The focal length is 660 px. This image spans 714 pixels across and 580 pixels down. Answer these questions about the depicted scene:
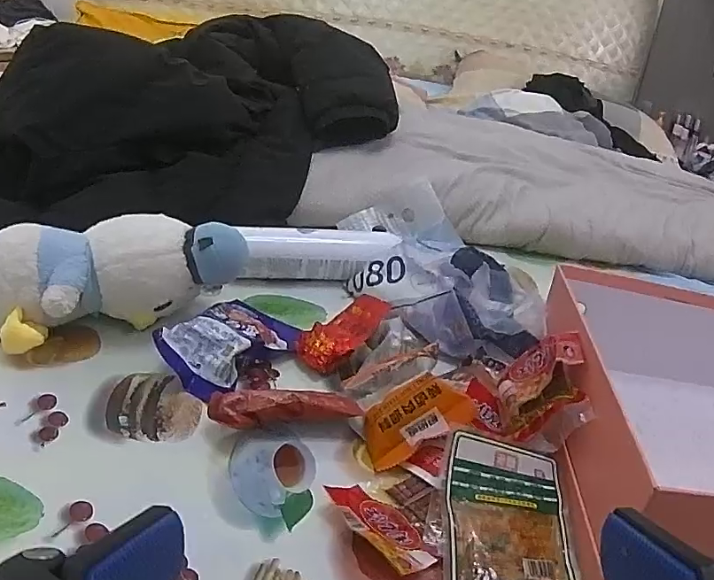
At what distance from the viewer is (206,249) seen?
61.9 centimetres

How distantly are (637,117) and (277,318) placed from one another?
1518 mm

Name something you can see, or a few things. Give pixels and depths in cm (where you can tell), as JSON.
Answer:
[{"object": "crumpled plastic bag", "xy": [466, 291], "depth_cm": 67.0}, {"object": "green-edged clear packet", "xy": [506, 535]}, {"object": "white tube", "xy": [306, 243], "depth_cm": 75.6}, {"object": "plush penguin", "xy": [94, 274], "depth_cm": 58.6}, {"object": "small red packet", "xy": [391, 526], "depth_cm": 46.3}, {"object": "black jacket", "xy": [147, 132], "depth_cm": 79.6}]

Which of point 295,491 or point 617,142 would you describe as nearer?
point 295,491

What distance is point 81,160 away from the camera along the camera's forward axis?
0.772 metres

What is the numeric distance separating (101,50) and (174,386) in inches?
19.20

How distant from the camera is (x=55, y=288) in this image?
21.90 inches

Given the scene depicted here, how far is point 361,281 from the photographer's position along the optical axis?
74.3 cm

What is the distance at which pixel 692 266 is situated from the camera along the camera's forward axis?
0.958 metres

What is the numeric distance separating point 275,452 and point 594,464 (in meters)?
0.253

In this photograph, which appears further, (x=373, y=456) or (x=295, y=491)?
(x=373, y=456)

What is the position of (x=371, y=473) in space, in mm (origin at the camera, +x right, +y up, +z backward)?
(11, -147, -520)

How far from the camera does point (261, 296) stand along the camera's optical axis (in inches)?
29.05

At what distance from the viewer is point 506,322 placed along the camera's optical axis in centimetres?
66.5

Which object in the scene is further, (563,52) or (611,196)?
(563,52)

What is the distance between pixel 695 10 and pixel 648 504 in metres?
2.176

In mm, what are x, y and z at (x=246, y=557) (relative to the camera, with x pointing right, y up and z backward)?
(-77, -180, -421)

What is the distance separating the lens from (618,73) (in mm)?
2052
